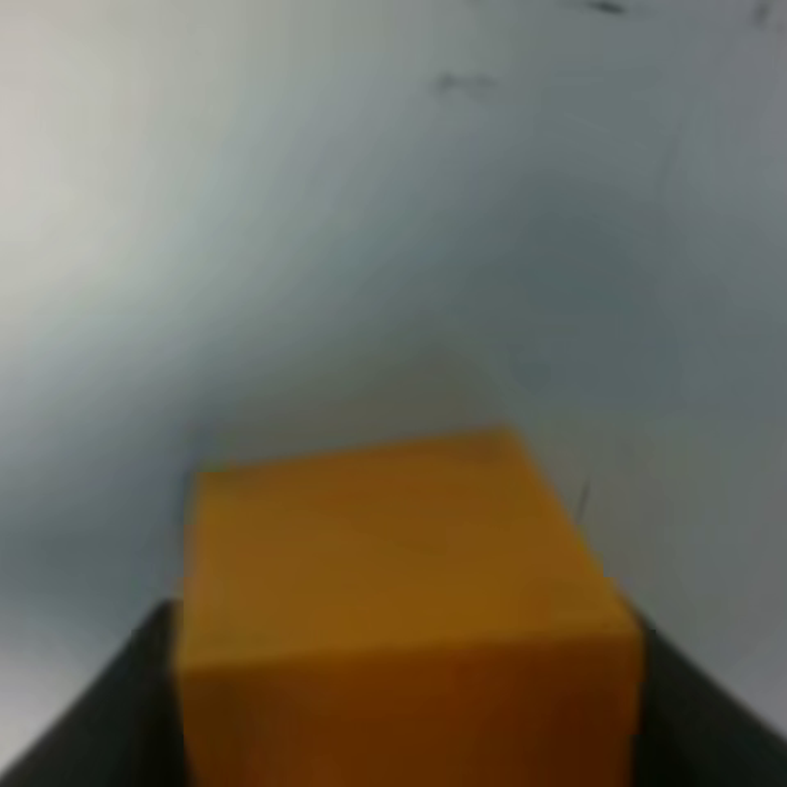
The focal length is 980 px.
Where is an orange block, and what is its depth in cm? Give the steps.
Position in the image: (400, 605)
Opposite edges: (182, 609), (628, 609)
Size in the image = 628 − 182 = 446 px
Real size ≈ 4.2 cm
Depth = focal length × real size ÷ size in the image = 980 × 4.2 ÷ 446 = 9.2 cm
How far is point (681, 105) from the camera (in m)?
0.109
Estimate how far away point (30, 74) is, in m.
0.102
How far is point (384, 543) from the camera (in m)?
0.102
